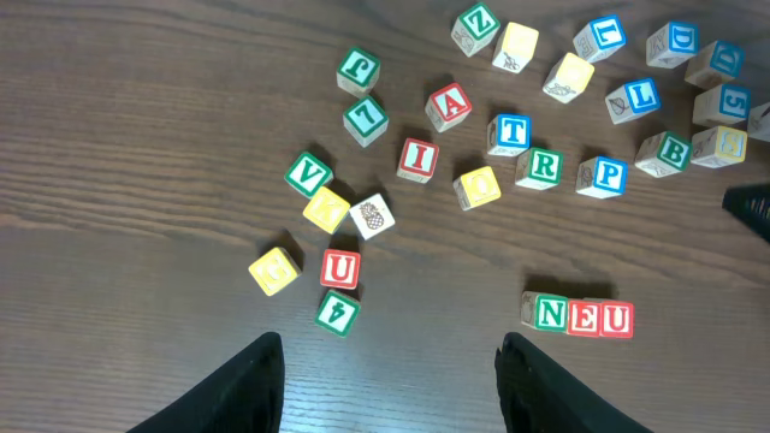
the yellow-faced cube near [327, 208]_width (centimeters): 3.0
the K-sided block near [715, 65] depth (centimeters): 37.4
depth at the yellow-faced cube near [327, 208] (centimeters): 33.2
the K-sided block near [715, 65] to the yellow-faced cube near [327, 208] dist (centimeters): 39.6
